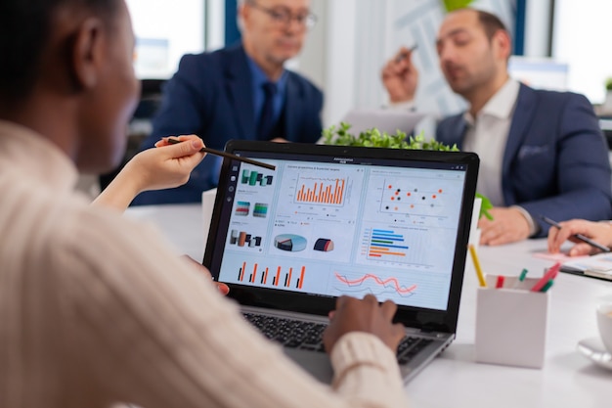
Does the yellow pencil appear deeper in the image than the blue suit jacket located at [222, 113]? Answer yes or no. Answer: no
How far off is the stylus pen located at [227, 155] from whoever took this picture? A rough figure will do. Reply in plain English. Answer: 6 feet from the camera.
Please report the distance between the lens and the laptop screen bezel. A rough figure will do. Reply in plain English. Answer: I'd say 6 feet.
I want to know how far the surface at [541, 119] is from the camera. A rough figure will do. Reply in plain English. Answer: Roughly 10 feet.
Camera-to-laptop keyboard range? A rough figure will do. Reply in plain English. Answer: Around 5 feet.
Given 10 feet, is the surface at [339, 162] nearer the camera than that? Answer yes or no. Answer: yes
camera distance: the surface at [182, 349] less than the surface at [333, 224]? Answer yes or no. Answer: yes
